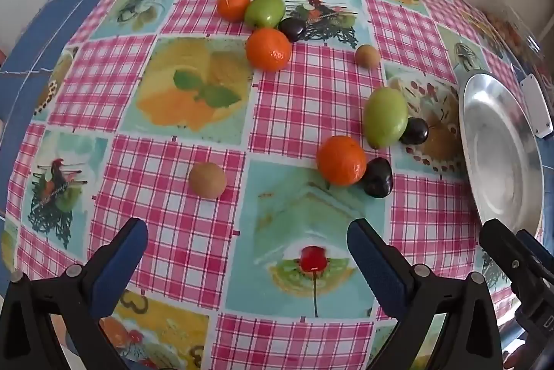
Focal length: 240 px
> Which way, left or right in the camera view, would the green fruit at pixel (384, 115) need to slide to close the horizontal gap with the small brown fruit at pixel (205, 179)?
left
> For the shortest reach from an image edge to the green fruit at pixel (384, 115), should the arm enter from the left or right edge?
right
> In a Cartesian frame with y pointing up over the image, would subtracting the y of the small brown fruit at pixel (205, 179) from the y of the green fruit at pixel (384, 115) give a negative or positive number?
positive
